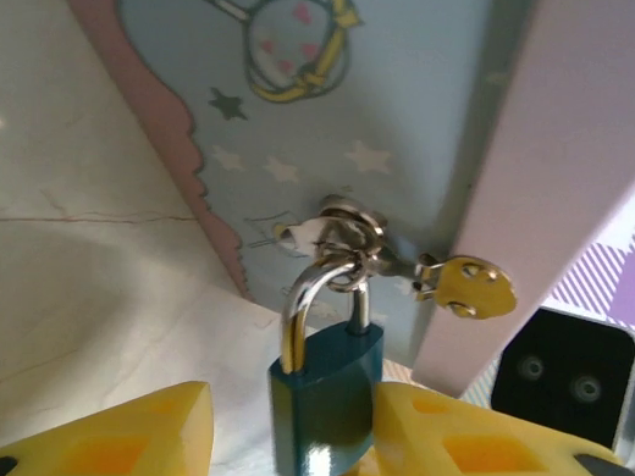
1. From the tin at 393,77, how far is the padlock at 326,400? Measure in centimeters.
About 5.9 cm apart.
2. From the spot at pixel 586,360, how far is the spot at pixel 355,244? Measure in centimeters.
About 10.9 cm apart.
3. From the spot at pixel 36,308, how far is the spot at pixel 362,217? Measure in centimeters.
About 5.7 cm apart.
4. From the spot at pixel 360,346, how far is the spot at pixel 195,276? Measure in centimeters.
About 5.3 cm apart.
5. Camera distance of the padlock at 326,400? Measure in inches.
Looks like 3.4 in.
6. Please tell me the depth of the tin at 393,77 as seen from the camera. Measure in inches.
It's roughly 2.1 in from the lens.
